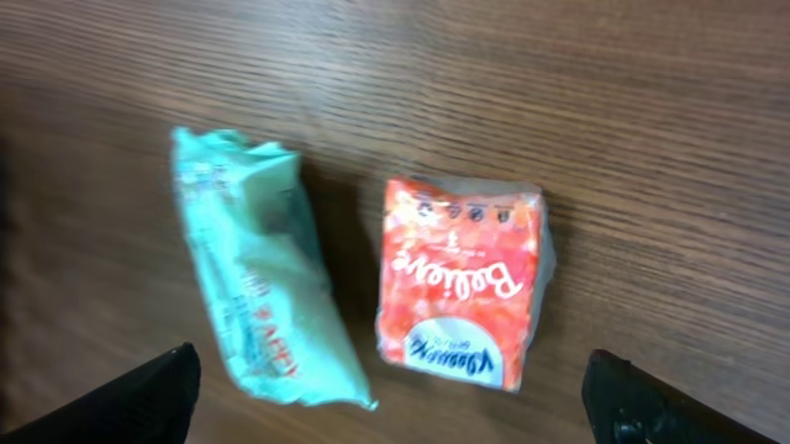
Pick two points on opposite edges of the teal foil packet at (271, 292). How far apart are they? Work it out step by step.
True size ≈ 11.0 cm
Edges: (222, 131), (306, 405)
Apparent size = sqrt((306 - 222)^2 + (405 - 131)^2) = 287 px
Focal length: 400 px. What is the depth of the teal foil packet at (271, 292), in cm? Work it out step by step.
Distance from the camera = focal length * true size / apparent size = 400 * 11.0 / 287 = 15.3 cm
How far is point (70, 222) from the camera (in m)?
0.230
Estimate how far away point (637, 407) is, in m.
0.074
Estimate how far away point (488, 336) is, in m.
0.138
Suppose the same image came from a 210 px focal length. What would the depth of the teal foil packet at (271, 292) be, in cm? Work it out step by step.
Distance from the camera = focal length * true size / apparent size = 210 * 11.0 / 287 = 8.0 cm
